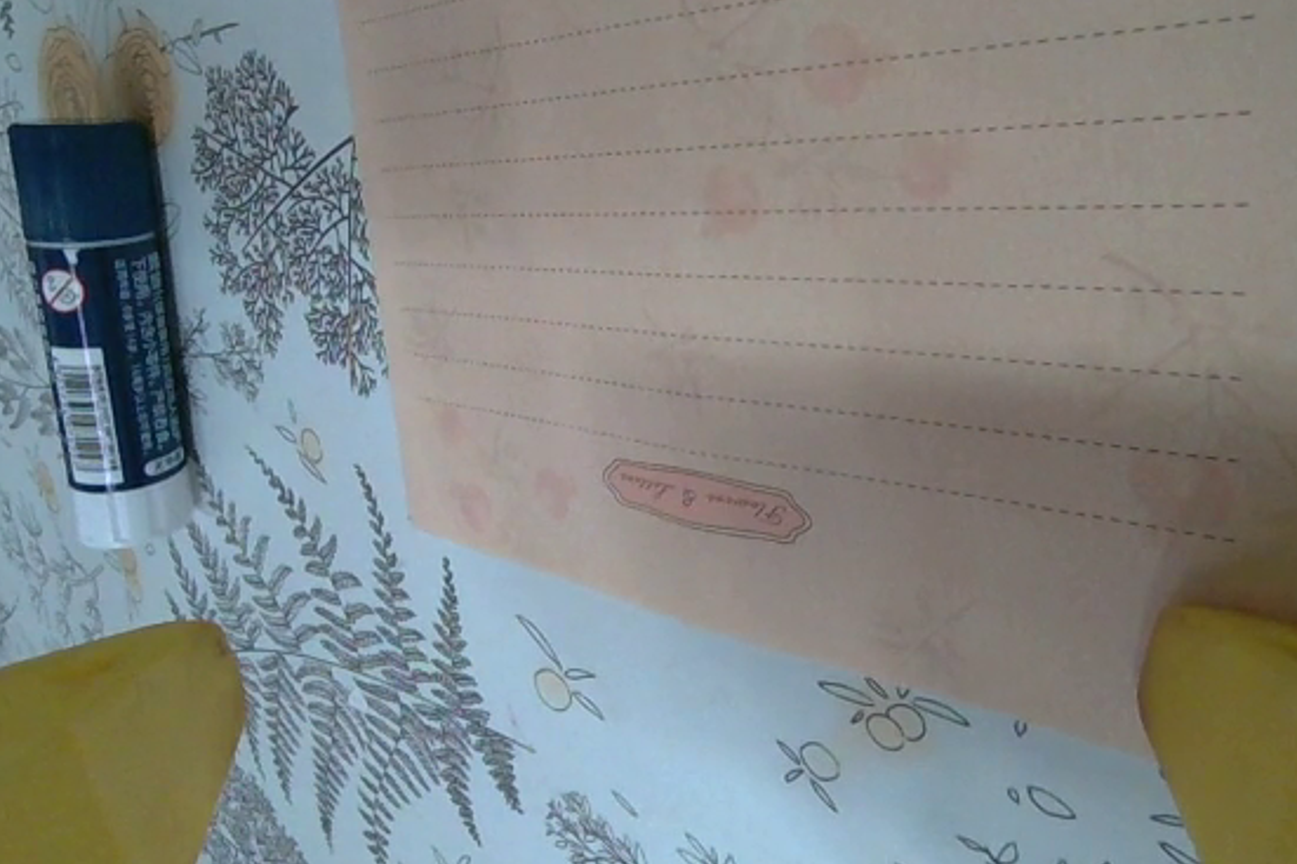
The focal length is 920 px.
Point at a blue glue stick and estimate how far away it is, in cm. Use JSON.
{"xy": [90, 196], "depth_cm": 19.3}
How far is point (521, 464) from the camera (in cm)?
14.9
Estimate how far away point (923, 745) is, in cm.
11.3
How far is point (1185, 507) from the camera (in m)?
0.09
